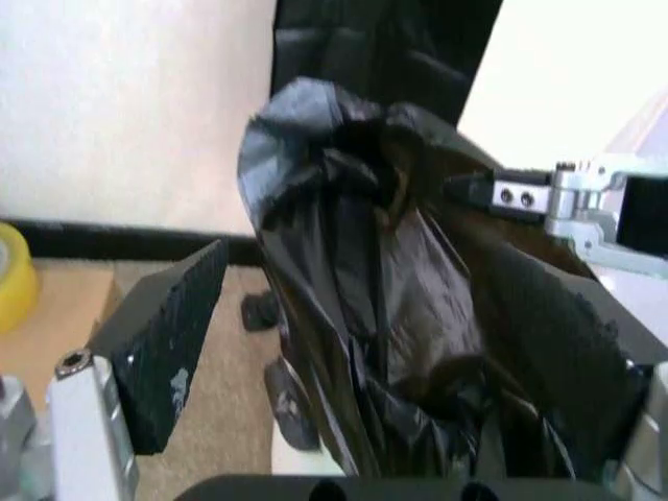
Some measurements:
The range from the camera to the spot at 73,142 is 45 centimetres.
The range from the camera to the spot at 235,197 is 55 centimetres.
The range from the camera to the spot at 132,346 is 7 centimetres.
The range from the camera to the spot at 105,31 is 40 centimetres.
